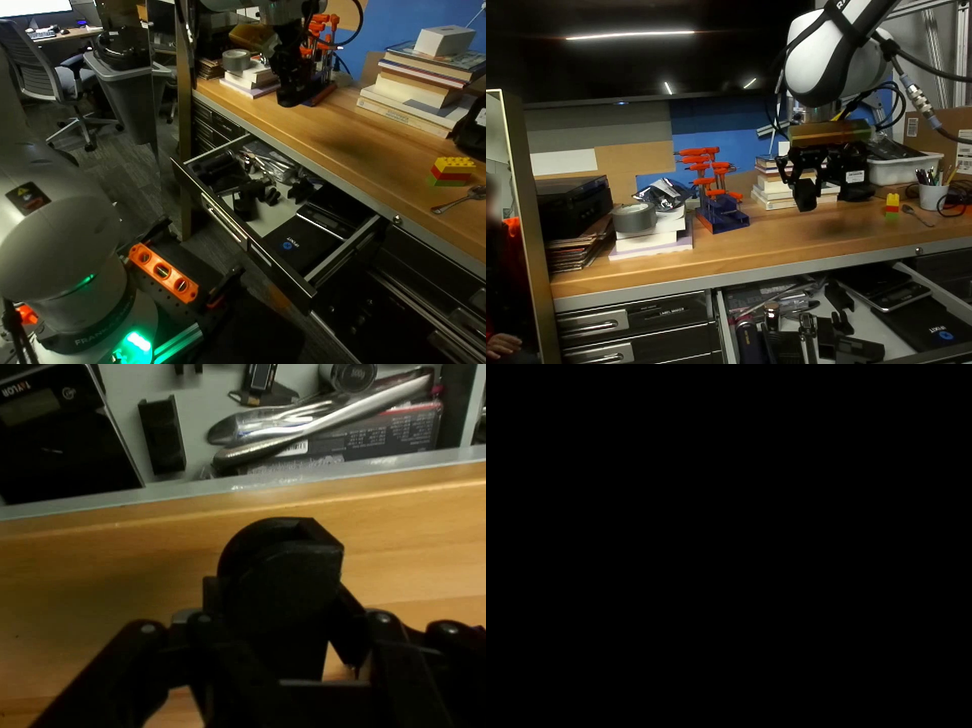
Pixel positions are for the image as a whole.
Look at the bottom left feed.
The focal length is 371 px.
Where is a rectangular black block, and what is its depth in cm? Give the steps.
Position in the image: (164, 434)
Endpoints: (146, 441), (181, 434)
Apparent span = √((181 − 146)² + (441 − 434)²) = 36 px
Real span ≈ 3.9 cm
Distance from the camera = focal length × real span / apparent span = 371 × 3.9 / 36 = 40.2 cm
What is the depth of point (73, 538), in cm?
32.0
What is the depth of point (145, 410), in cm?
38.9
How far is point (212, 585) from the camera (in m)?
0.154
